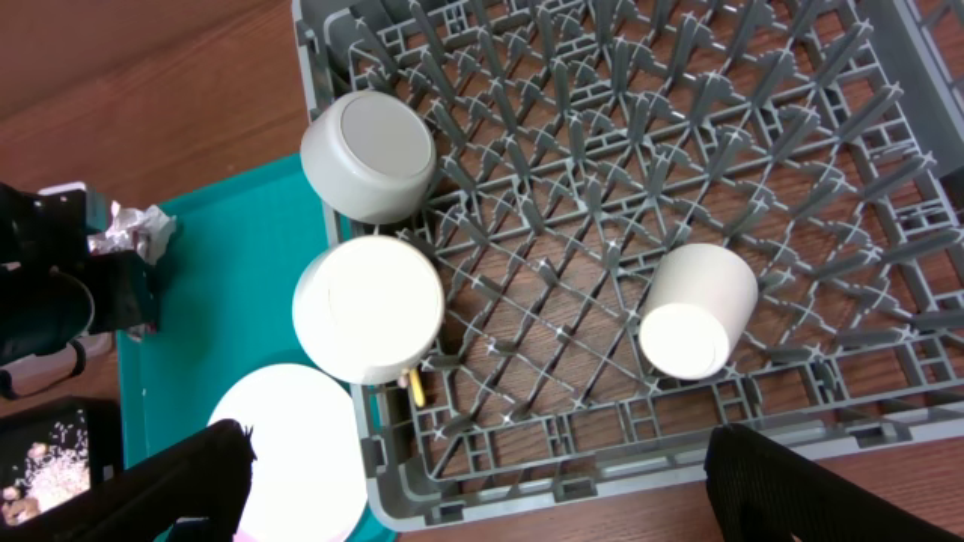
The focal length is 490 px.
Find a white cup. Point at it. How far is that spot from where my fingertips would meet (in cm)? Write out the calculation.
Where the fingertips would meet: pixel (476, 448), depth: about 9.5 cm
White cup: pixel (701, 301), depth: about 31.1 cm
Ahead = object depth - fingertip depth = 31.1 - 9.5 = 21.6 cm
Right of the fingertips: about 14.2 cm
Down from the fingertips: about -1.4 cm
Total distance = sqrt(ahead^2 + right^2 + down^2) = sqrt(21.6^2 + 14.2^2 + (-1.4)^2) = 25.9 cm
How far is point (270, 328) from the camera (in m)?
0.515
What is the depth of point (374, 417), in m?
0.390
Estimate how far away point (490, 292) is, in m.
0.407
